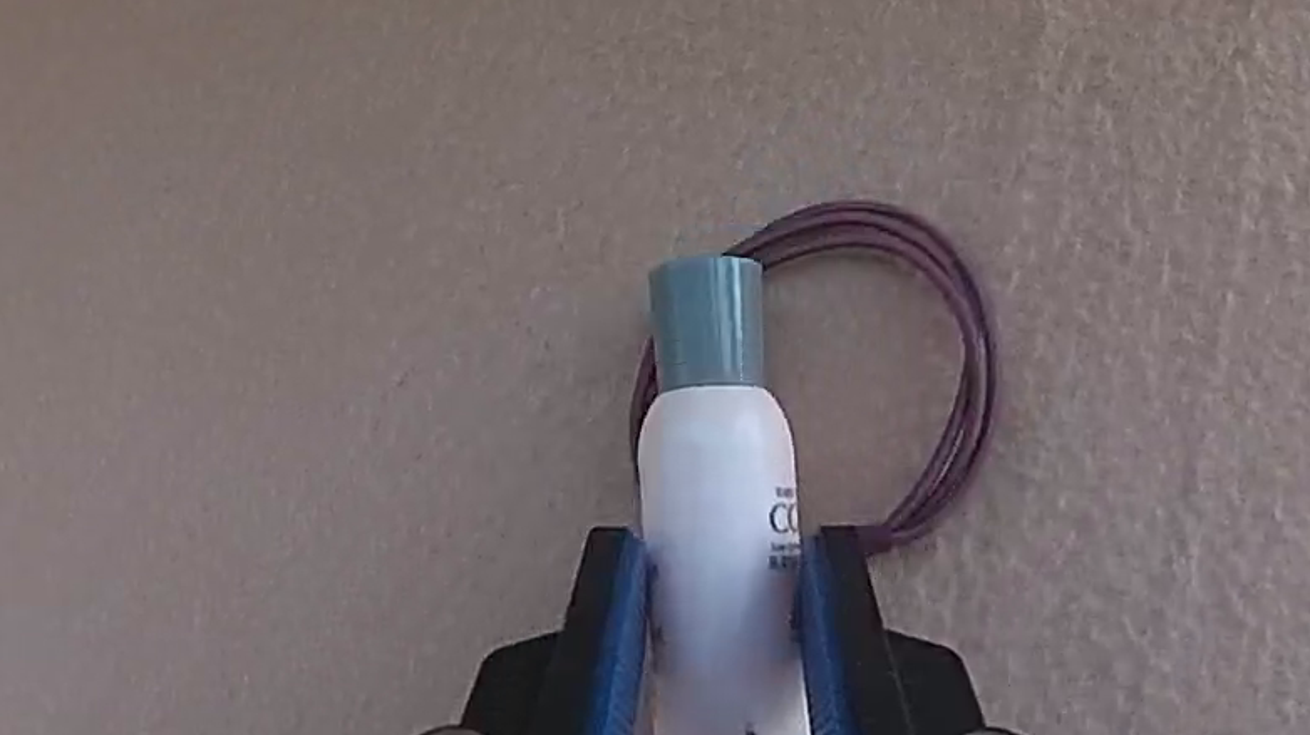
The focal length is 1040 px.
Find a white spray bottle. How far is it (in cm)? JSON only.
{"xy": [717, 459], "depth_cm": 12.7}
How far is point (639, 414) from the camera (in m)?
0.146
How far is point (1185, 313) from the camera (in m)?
0.133
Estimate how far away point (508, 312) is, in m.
0.156
